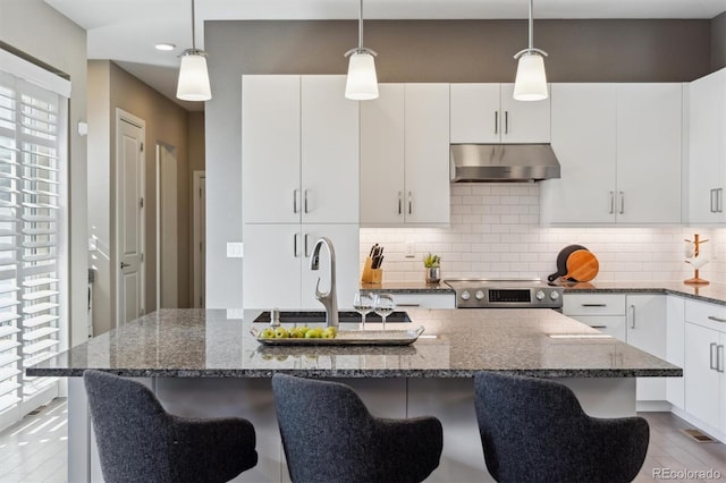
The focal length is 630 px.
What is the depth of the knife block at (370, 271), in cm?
468.0
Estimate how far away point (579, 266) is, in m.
4.723
